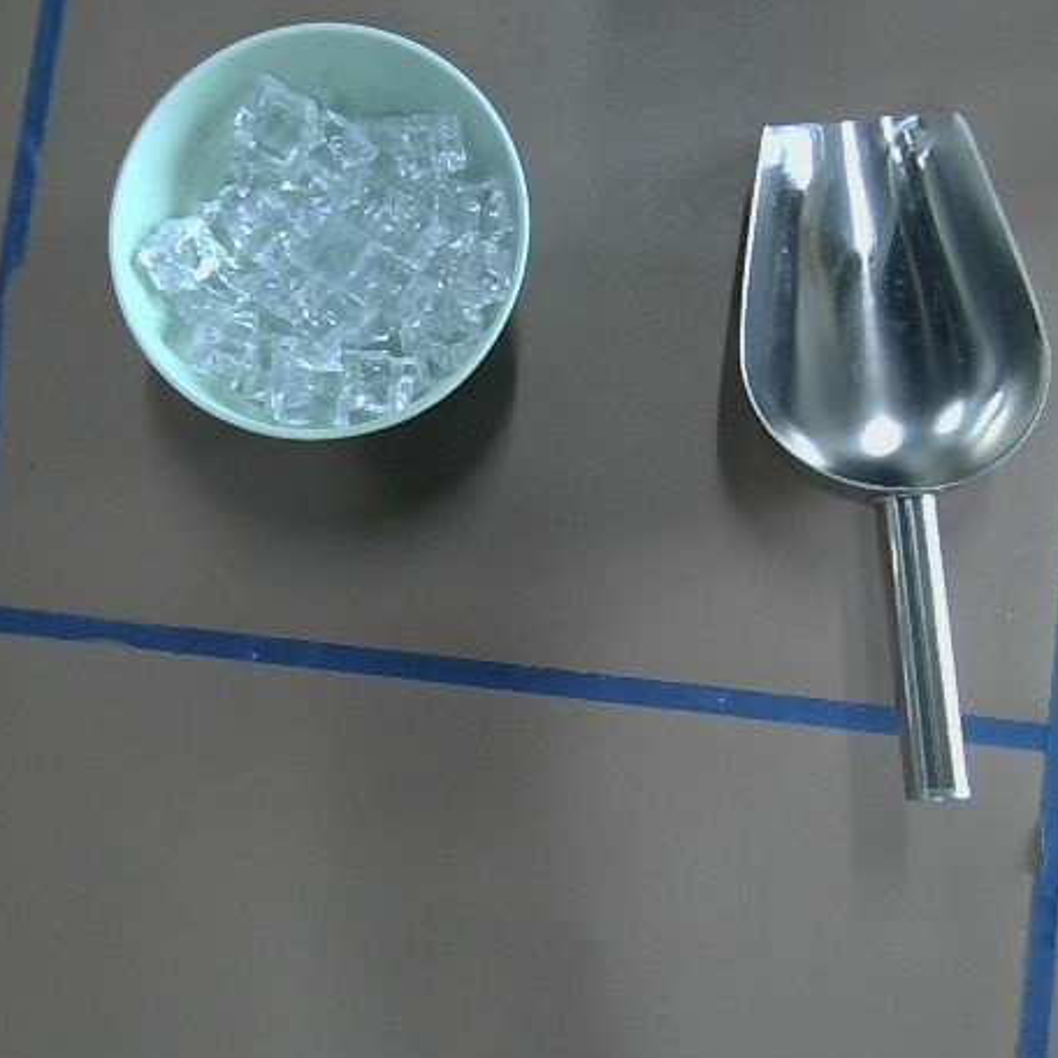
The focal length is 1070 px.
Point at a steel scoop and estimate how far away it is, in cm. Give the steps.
Position in the image: (892, 342)
Opposite edges: (874, 119), (928, 799)
Size in pixels = √((928 - 874)² + (799 - 119)²) = 682 px
Physical size ≈ 23.6 cm
Distance = focal length · physical size / size in pixels = 1070 · 23.6 / 682 = 37.0 cm
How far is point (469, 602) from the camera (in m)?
0.39
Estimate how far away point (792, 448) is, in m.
0.34
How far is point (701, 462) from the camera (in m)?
0.39
